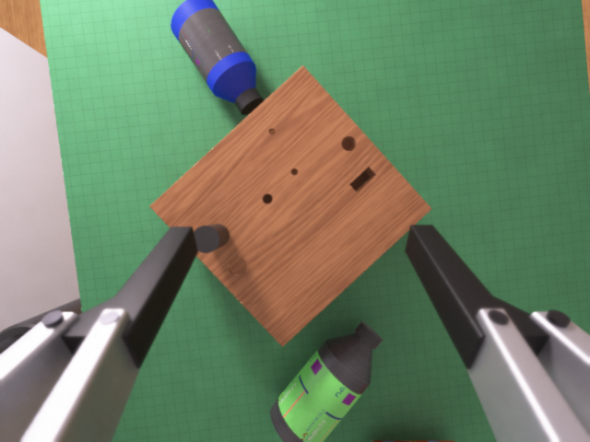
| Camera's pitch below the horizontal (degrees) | 88 |
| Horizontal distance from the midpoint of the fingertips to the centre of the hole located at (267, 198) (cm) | 4 |
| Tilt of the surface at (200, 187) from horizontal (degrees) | 0 |
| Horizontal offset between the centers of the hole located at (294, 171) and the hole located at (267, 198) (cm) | 4 |
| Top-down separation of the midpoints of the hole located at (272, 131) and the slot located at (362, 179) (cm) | 10 |
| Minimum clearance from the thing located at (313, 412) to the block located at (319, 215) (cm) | 5 |
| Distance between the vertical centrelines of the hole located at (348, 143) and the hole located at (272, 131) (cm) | 8 |
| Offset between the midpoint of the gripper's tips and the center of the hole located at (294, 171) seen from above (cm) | 5 |
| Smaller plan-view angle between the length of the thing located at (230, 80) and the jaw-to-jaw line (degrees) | 57 |
